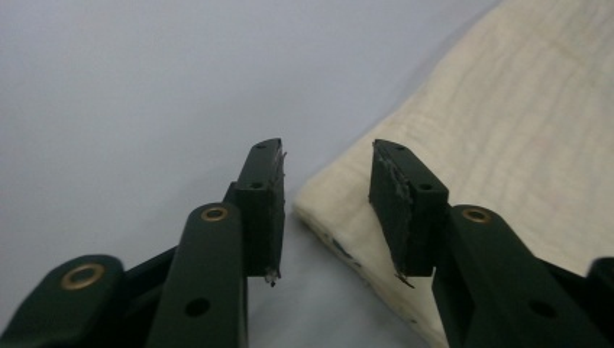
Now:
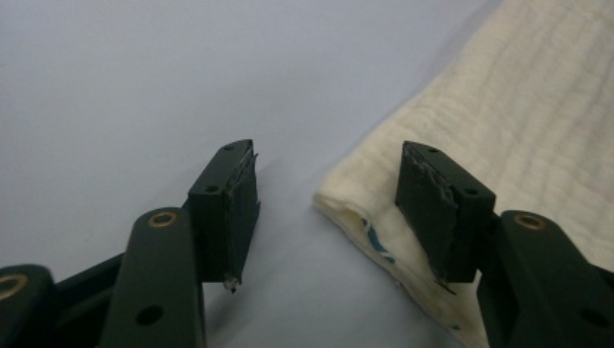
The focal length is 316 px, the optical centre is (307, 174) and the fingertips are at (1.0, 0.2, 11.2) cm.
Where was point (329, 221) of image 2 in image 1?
[306, 226]
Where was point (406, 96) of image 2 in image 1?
[382, 114]
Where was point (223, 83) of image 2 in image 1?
[224, 96]
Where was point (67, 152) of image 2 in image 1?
[78, 159]
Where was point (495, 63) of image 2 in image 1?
[461, 84]
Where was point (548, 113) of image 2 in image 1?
[507, 130]
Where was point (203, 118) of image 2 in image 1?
[207, 129]
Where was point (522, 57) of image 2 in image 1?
[484, 79]
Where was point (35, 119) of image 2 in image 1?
[48, 126]
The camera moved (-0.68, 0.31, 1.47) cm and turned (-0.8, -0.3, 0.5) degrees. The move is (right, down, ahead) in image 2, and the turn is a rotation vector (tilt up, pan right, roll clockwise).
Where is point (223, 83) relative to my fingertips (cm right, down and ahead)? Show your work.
Same point in image 1: (224, 96)
Lens distortion: small
With the camera's turn undone = (224, 96) rotated by (0.8, 0.3, -0.5) degrees = (225, 92)
Parallax in y = 92 - 83 = 9 px, too small to triangulate
Estimated depth ~ 14.2 cm
Right of the camera = (x - centre x) * depth / focal length = (223 - 307) * 14.2 / 316 = -3.8 cm
Down from the camera = (y - centre y) * depth / focal length = (83 - 174) * 14.2 / 316 = -4.1 cm
From the fingertips = (right, down, depth) - fingertips = (-3.8, -4.1, 14.2) - (1.0, 0.2, 11.2) = (-4.8, -4.3, 3.0) cm
Is that point where the fingertips would close? no
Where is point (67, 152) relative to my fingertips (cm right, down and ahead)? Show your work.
Same point in image 1: (78, 159)
Lens distortion: small, but the point shifts too little to triangulate reliably
Estimated depth ~ 11.8 cm
Right of the camera = (x - centre x) * depth / focal length = (67 - 307) * 11.8 / 316 = -9.0 cm
Down from the camera = (y - centre y) * depth / focal length = (152 - 174) * 11.8 / 316 = -0.8 cm
From the fingertips = (right, down, depth) - fingertips = (-9.0, -0.8, 11.8) - (1.0, 0.2, 11.2) = (-10.0, -1.0, 0.6) cm
Is that point where the fingertips would close? no
